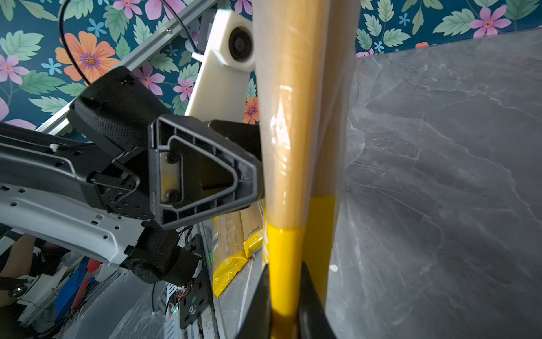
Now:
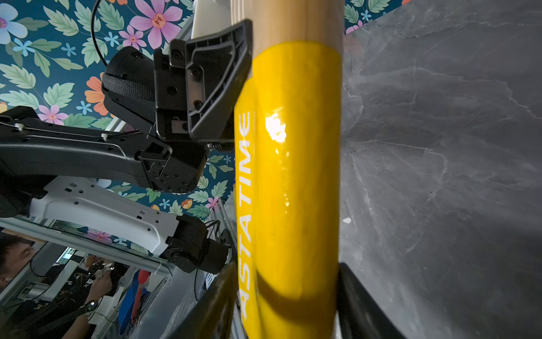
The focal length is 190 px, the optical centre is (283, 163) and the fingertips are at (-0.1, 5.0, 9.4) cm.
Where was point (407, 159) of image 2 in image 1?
[403, 219]
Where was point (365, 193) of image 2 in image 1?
[356, 242]
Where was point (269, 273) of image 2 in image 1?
out of view
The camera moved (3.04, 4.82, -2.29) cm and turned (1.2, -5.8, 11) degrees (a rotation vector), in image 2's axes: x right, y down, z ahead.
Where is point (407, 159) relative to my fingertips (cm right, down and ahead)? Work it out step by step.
Match in image 1: (403, 219)
Lens distortion: small, but non-square pixels can throw off triangulation
Estimated depth ≈ 26.4 cm
Right of the camera = (x − centre x) × depth ÷ focal length = (407 − 283) × 26.4 ÷ 190 = 17.2 cm
Down from the camera = (y − centre y) × depth ÷ focal length = (159 − 163) × 26.4 ÷ 190 = -0.6 cm
From the fingertips = (right, down, depth) − fingertips = (17.2, -0.6, 26.4) − (-0.1, 5.0, 9.4) = (17.3, -5.6, 17.0) cm
Between the fingers? no
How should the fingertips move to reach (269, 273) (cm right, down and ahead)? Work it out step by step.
Match in image 1: out of view, so can't triangulate
Estimated depth ≈ 7.6 cm
Right of the camera ≈ -0.6 cm
Down from the camera ≈ 4.1 cm
From the fingertips = (right, down, depth) − fingertips = (-0.6, 4.1, 7.6) − (-0.1, 5.0, 9.4) = (-0.5, -0.9, -1.8) cm
Between the fingers? maybe
